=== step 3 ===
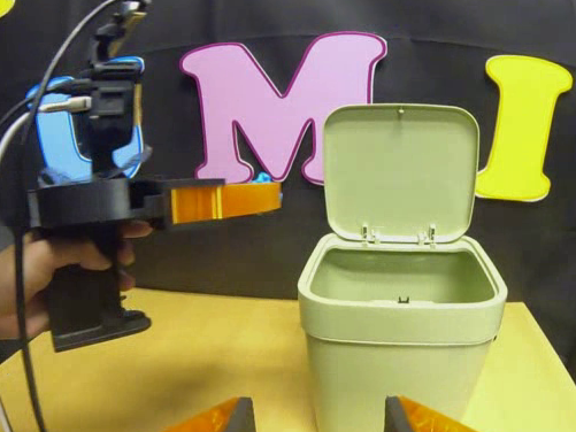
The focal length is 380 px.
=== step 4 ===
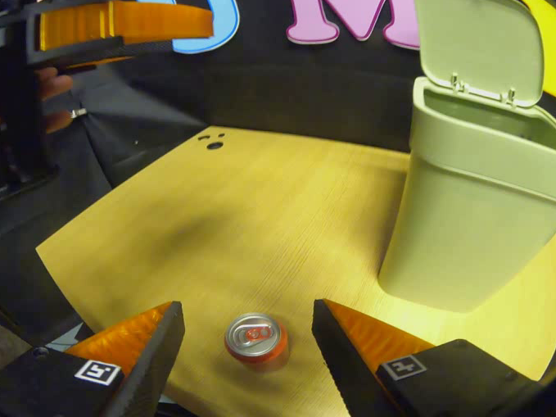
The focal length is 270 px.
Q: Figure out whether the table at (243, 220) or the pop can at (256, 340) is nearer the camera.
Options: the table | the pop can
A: the pop can
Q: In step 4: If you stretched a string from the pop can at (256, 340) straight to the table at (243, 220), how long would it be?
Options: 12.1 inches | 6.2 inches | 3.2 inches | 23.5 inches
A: 12.1 inches
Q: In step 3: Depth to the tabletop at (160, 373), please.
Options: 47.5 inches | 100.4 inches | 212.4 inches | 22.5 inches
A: 22.5 inches
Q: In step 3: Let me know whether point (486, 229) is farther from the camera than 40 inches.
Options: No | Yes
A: No
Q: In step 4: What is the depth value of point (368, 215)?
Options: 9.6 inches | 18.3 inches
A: 18.3 inches
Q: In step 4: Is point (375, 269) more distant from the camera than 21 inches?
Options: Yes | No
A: No
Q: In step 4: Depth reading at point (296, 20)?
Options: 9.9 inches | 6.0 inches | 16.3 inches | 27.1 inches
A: 16.3 inches
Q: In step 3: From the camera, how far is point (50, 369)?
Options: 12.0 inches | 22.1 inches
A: 22.1 inches
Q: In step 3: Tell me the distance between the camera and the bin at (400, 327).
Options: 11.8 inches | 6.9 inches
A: 11.8 inches
